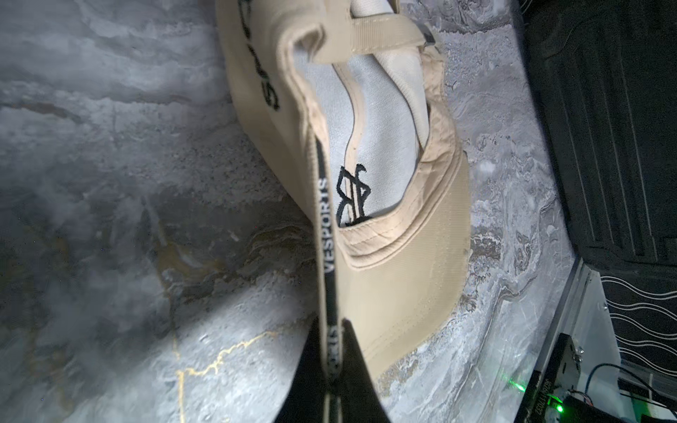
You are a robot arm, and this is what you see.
Of the two, the cap located at (395, 278) and the spot at pixel (191, 337), the one nearest the camera is the spot at pixel (191, 337).
The actual distance between the spot at pixel (102, 188) and the spot at pixel (432, 295) is close to 8.5in.
The image puts the strap located at (366, 41) at a depth of 5.4in.
The 3D distance between the strap located at (366, 41) and the cap located at (395, 278) comes to 5.8in.
The distance between the lens and the spot at pixel (432, 295) is 7.7in.
The distance between the lens and the spot at pixel (102, 188) is 3.8in.
The spot at pixel (371, 94) has a depth from the camera of 6.3in.
The scene depth at the spot at pixel (119, 78) is 3.9in.
